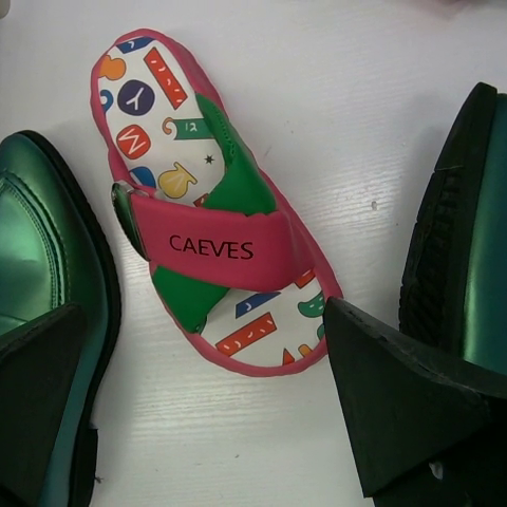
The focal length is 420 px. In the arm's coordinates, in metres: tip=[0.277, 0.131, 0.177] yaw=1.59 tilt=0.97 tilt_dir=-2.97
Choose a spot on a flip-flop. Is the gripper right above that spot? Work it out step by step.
Flip-flop: at (244, 280)
Spot straight below the gripper: (252, 301)
Gap right in the image ≈ 0.003 m
Gap up in the image ≈ 0.012 m
Image right, in the arm's axes = (cos(yaw), sin(yaw)) = (cos(1.59), sin(1.59)) = (-0.019, 1.000)
Image up, in the arm's axes = (-sin(yaw), cos(yaw)) = (-1.000, -0.019)
Move = gap right · image right + gap up · image up = 0.003 · (-0.019, 1.000) + 0.012 · (-1.000, -0.019) = (-0.012, 0.003) m
New position = tip + move = (0.277, 0.131) + (-0.012, 0.003) = (0.265, 0.134) m
Length of the move = √((-0.012)² + 0.003²) = 0.012 m
Lined up (within 0.02 m)? 0.012 < 0.02, so yes
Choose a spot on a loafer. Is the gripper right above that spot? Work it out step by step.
Loafer: at (40, 258)
Spot straight below the gripper: (252, 301)
Gap right in the image ≈ -0.138 m
Gap up in the image ≈ 0.030 m
Image right, in the arm's axes = (cos(yaw), sin(yaw)) = (cos(1.59), sin(1.59)) = (-0.019, 1.000)
Image up, in the arm's axes = (-sin(yaw), cos(yaw)) = (-1.000, -0.019)
Move = gap right · image right + gap up · image up = -0.138 · (-0.019, 1.000) + 0.030 · (-1.000, -0.019) = (-0.027, -0.139) m
New position = tip + move = (0.277, 0.131) + (-0.027, -0.139) = (0.250, -0.008) m
Length of the move = √((-0.027)² + (-0.139)²) = 0.142 m
Lined up (within 0.02 m)? 0.142 ≥ 0.02, so no
